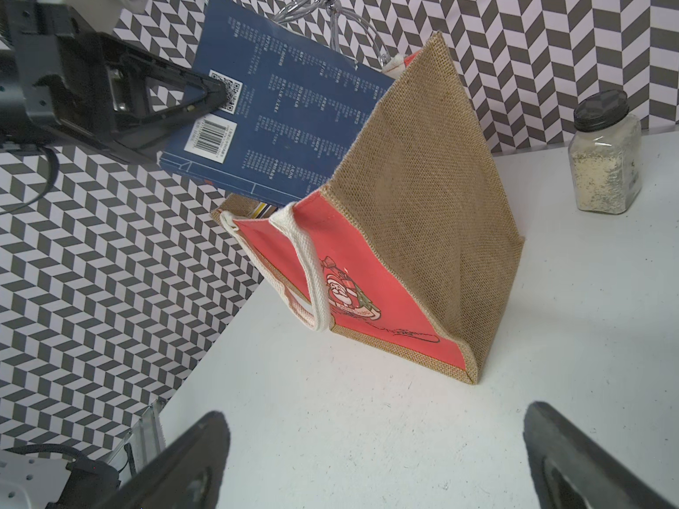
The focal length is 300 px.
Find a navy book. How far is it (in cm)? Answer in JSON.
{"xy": [278, 118], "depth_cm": 26.5}
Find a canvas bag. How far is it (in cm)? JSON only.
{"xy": [415, 200], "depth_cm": 23.1}
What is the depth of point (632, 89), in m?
0.371
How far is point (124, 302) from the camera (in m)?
0.611
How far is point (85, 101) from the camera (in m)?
0.197
